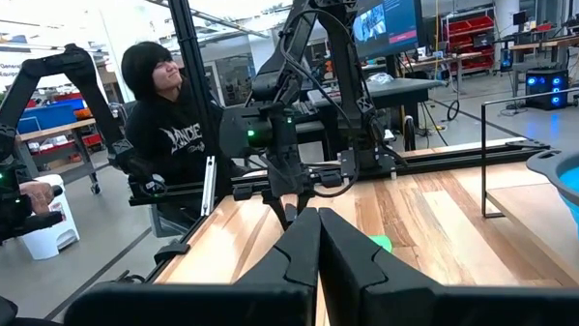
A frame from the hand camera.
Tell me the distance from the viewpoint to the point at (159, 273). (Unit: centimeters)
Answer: approximately 51.4 cm
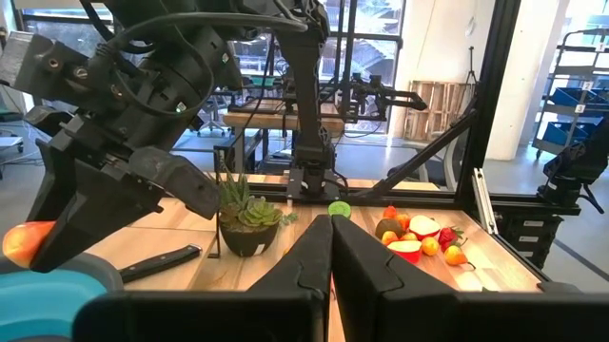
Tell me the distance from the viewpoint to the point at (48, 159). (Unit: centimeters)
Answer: approximately 21.2 cm
